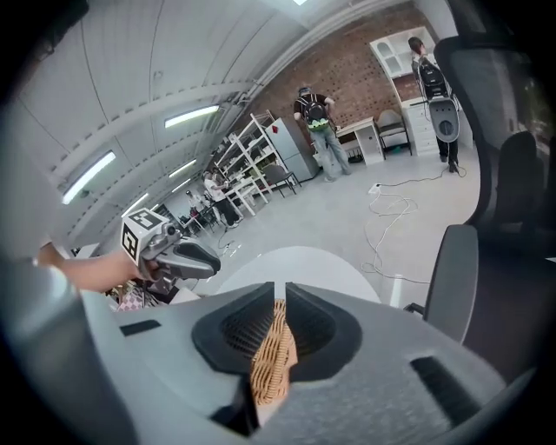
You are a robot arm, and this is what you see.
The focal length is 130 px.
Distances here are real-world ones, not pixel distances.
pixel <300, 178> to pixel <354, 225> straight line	2.24m
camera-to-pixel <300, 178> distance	3.18m
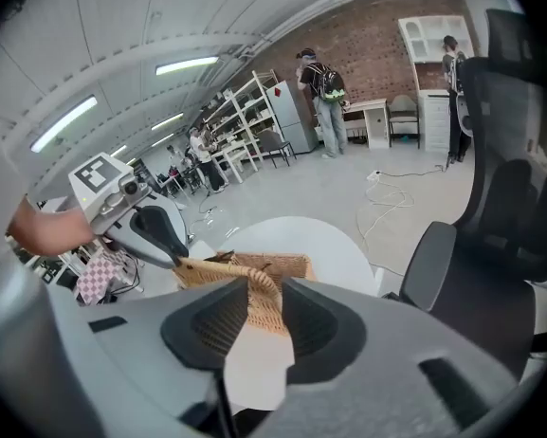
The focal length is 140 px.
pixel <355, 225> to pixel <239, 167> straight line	3.52m
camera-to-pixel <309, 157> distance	2.71m
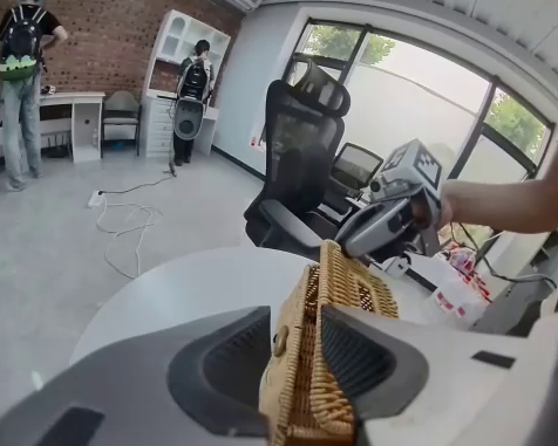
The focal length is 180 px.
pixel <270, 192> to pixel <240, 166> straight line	2.32m
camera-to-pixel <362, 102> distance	1.78m
